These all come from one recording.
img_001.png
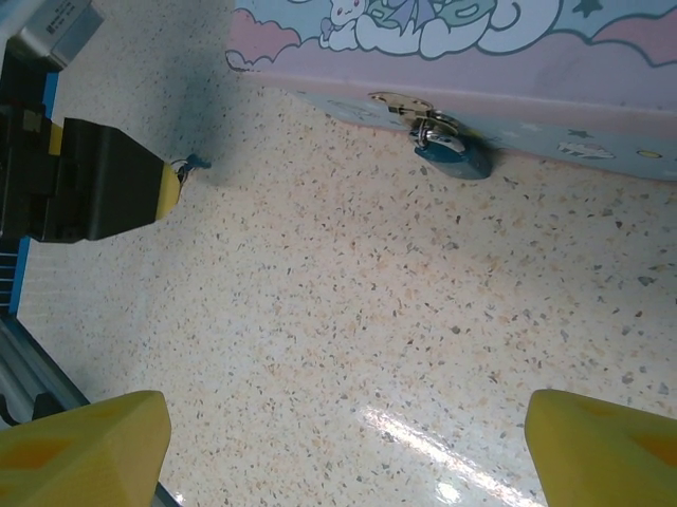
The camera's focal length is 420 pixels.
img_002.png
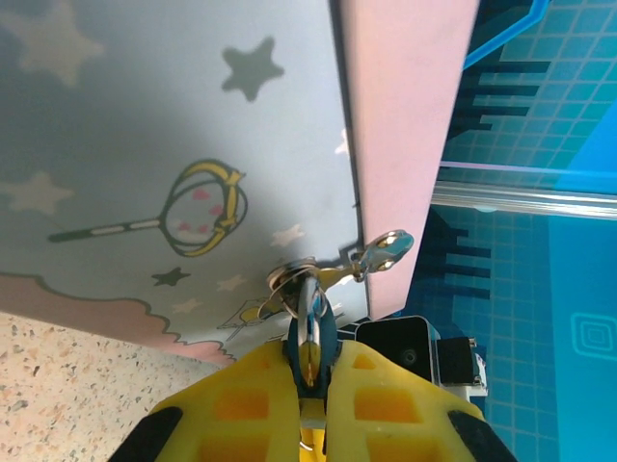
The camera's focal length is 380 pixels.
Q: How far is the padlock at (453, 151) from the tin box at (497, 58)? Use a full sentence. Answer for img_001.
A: Going straight from the padlock at (453, 151) to the tin box at (497, 58) covers 5.3 cm.
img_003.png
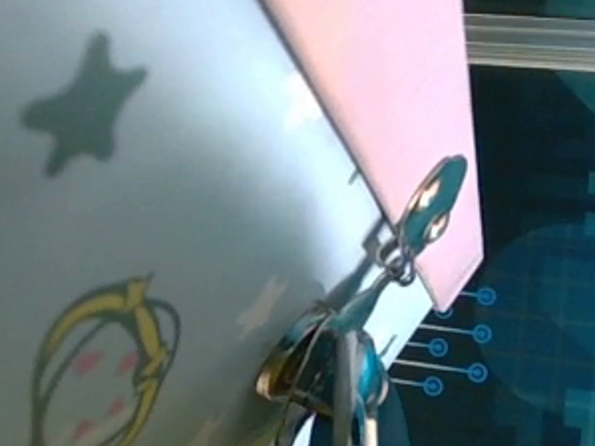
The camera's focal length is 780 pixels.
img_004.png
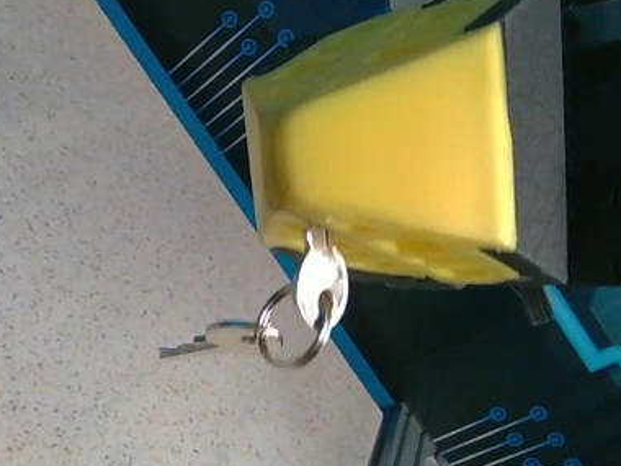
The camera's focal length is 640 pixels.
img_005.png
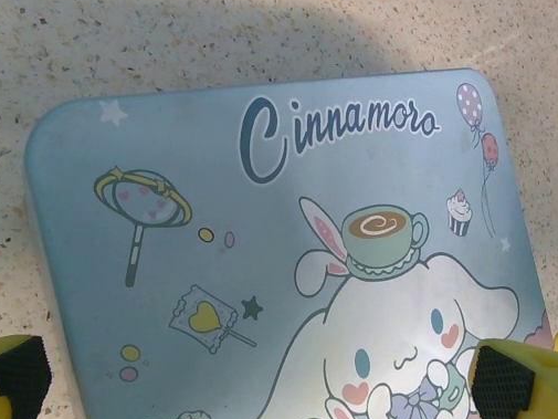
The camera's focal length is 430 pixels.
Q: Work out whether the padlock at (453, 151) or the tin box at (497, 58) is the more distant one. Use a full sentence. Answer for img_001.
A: Checking the padlock at (453, 151) against the tin box at (497, 58), the farther from the camera turns out to be the padlock.
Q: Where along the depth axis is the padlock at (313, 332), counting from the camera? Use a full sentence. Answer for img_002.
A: From the look of it, the padlock at (313, 332) is 7.6 cm from the camera.
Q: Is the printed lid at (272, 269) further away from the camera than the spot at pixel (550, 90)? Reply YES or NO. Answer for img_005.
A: NO
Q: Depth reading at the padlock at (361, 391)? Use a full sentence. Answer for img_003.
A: The distance between the camera and the padlock at (361, 391) comes out to 7.9 cm.
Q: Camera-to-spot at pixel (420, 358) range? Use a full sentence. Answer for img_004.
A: Relative to the camera, the spot at pixel (420, 358) sits at a depth of 74.9 cm.
